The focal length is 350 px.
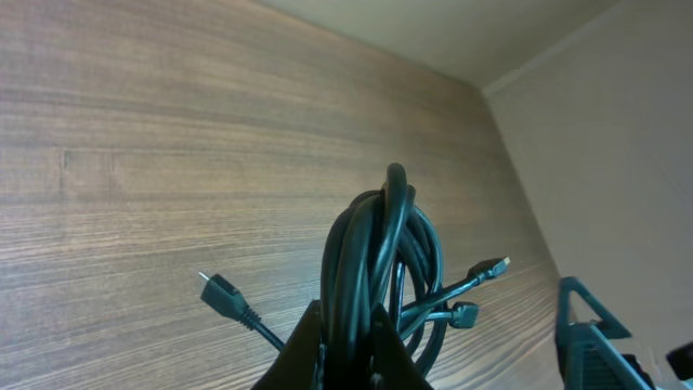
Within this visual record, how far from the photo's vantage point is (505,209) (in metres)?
0.810

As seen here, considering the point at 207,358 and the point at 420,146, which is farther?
the point at 420,146

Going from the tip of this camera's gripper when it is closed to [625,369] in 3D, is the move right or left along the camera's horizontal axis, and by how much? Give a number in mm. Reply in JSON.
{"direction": "right", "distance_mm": 213}

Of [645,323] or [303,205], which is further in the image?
[645,323]

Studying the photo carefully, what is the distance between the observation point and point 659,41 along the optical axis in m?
0.718

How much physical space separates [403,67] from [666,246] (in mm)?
664

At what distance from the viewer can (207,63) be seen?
448mm

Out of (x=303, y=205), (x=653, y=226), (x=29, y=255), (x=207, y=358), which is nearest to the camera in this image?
(x=29, y=255)

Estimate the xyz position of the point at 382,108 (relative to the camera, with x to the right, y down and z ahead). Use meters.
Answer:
(0.066, -0.162, 0.656)

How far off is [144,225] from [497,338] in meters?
0.574

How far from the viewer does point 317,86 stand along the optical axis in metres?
0.565

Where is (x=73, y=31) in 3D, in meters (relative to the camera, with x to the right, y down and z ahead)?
(-0.283, -0.169, 0.358)

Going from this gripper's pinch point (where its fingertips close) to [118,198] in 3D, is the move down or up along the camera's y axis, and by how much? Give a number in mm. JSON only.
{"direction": "up", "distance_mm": 31}

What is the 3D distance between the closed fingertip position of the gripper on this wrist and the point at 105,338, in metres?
0.282

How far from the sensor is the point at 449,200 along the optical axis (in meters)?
0.676

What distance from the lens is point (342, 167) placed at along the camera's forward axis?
1.736 ft

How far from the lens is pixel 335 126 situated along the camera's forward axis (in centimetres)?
55.4

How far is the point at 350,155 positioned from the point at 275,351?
0.994ft

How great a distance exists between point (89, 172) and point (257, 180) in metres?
0.167

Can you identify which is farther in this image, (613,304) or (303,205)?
(613,304)

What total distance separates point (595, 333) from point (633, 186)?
0.655 meters

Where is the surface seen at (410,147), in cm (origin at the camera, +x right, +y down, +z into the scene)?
(12.0, -9.0, 66.4)

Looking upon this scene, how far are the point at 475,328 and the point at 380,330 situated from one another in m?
0.580

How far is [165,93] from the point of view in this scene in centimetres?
39.6

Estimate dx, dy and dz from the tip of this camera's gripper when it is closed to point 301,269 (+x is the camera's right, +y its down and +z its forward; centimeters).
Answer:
(-5.4, 5.4, 32.4)

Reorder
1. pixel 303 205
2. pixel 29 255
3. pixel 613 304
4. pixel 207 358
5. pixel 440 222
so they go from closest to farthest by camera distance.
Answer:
1. pixel 29 255
2. pixel 207 358
3. pixel 303 205
4. pixel 440 222
5. pixel 613 304

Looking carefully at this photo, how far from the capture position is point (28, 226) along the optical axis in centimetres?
27.9
